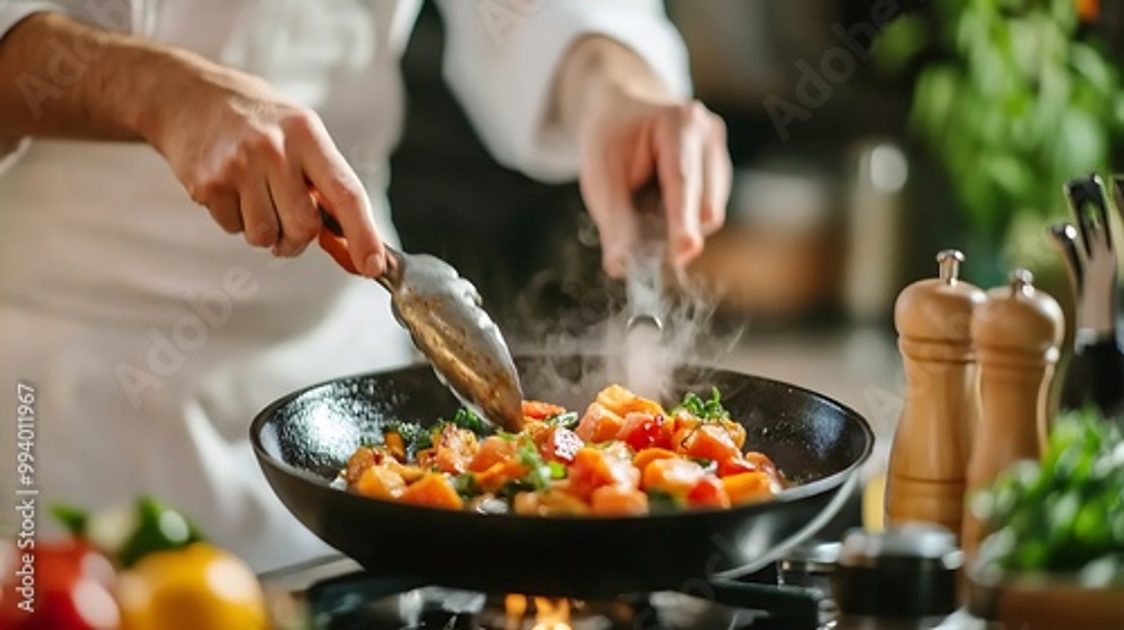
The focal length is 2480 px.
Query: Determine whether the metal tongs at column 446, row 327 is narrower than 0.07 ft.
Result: No
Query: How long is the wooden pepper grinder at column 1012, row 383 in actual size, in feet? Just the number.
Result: 0.5
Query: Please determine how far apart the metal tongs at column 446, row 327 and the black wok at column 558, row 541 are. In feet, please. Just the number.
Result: 0.7
